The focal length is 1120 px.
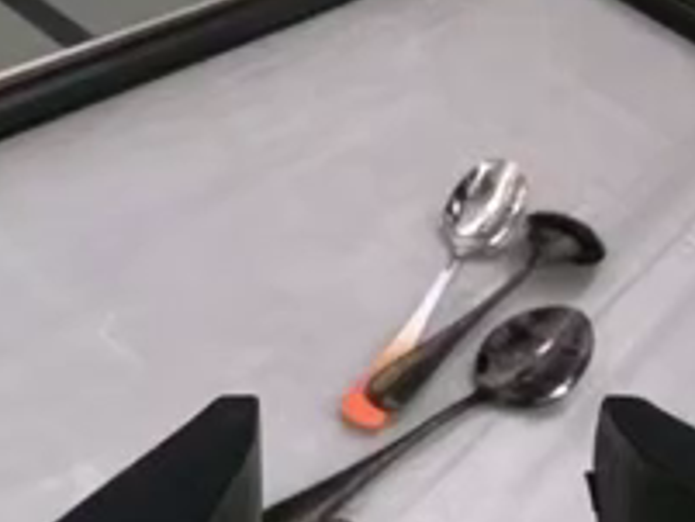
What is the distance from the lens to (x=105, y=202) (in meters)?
0.47

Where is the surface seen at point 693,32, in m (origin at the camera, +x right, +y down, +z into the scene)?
(0.218, -0.145, 0.712)

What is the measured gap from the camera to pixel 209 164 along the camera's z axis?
0.51 m

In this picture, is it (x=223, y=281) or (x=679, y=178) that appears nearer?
(x=223, y=281)

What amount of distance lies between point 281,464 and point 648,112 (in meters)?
0.34

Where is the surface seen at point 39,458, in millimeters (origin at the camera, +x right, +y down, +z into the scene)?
(-103, 66, 373)

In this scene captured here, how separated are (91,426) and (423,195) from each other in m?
0.21

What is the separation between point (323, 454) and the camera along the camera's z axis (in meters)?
0.40

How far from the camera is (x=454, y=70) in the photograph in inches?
24.24

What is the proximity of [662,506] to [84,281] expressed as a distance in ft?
1.22

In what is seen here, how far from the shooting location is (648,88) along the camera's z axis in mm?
651

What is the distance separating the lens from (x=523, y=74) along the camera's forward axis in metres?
0.63

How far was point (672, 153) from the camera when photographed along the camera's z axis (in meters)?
0.61

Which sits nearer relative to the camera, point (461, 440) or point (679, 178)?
point (461, 440)

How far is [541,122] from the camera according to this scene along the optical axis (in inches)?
23.57

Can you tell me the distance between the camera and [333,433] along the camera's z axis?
0.41 meters

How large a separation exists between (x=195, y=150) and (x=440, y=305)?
13.4cm

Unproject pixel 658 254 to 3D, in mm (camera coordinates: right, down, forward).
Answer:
(148, -3, 537)

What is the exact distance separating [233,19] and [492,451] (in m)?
0.28

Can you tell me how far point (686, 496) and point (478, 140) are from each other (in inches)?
19.58
